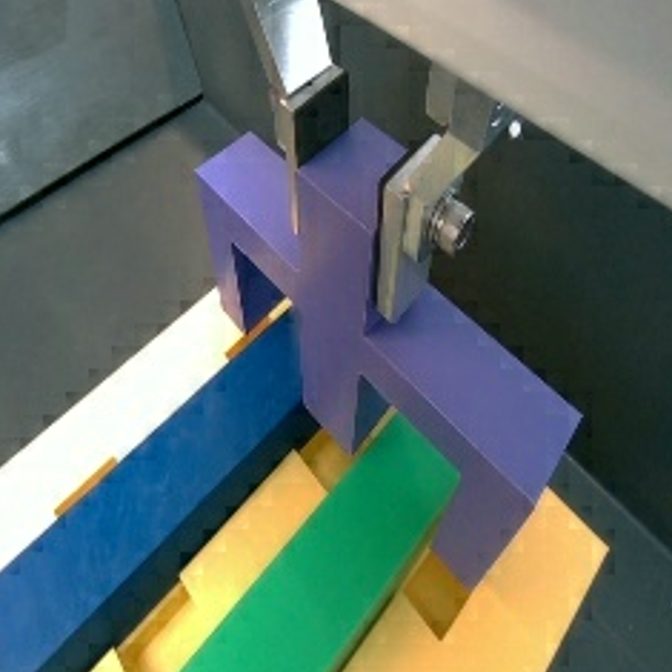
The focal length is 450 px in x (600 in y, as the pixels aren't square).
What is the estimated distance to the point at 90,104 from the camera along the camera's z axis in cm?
42.0

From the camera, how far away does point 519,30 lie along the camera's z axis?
67 millimetres

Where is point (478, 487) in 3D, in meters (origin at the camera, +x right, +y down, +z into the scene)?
(0.045, 0.035, 0.138)

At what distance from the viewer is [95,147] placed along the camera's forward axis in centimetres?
42.1

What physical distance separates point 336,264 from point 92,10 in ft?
1.391

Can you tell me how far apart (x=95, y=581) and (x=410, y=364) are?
0.456ft

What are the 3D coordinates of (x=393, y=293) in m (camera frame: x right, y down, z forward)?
(0.017, -0.009, 0.131)

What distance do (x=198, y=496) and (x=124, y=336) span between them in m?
0.180

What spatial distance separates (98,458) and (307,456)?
108 millimetres

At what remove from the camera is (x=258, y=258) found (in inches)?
7.03

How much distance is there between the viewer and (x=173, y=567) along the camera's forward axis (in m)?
0.197

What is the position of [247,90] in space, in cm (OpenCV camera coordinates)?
(-8.2, -17.0, 41.1)

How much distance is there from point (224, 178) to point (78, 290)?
0.761 feet

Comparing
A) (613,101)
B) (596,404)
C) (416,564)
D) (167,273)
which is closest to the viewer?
(613,101)

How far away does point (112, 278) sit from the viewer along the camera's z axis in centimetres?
35.7

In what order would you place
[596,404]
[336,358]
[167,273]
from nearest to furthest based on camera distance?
[336,358], [596,404], [167,273]

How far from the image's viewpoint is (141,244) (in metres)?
0.375

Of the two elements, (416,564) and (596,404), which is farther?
(596,404)

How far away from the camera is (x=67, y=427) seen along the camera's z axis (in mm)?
234

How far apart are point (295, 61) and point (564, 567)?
195mm

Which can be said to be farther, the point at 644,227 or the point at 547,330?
the point at 547,330

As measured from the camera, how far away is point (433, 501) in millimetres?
187

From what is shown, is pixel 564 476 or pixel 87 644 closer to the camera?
pixel 87 644
